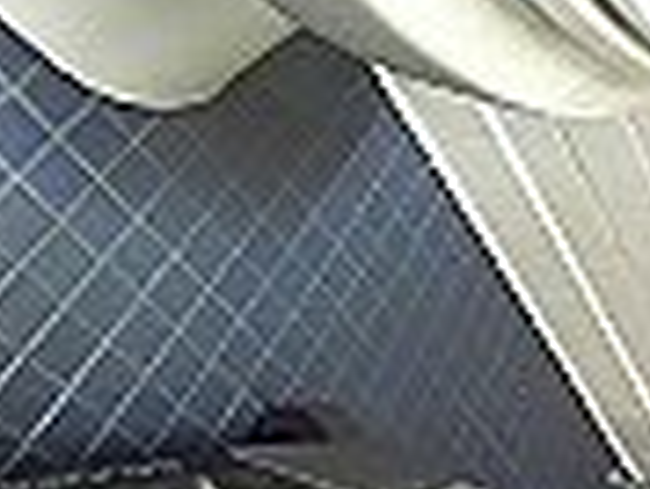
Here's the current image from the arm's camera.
What's the z-distance of the point at (98, 62) from the camera?
approx. 54.6 centimeters
how far is it the point at (62, 62) to the toilet bowl at (390, 3)
approx. 38.7 centimeters
quick q: the toilet bowl at (390, 3) under 40 centimeters from the cam? True or false?
true
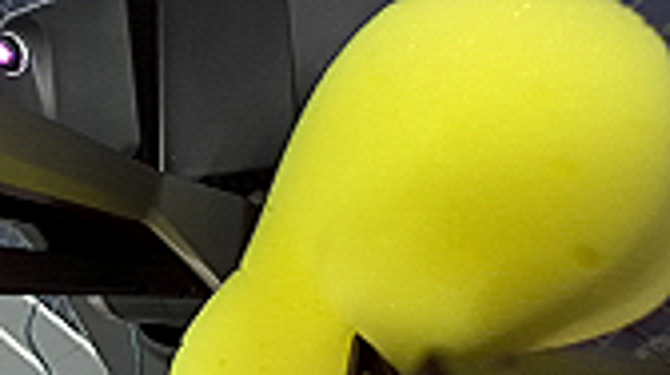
What's the z-distance of the point at (109, 337) from the camera?
approx. 43.8 centimeters
how far is it the point at (261, 185) to the point at (197, 149)
approx. 9.4 centimeters
quick q: the point at (109, 81) under 20 centimeters from the cam? True or false?
false
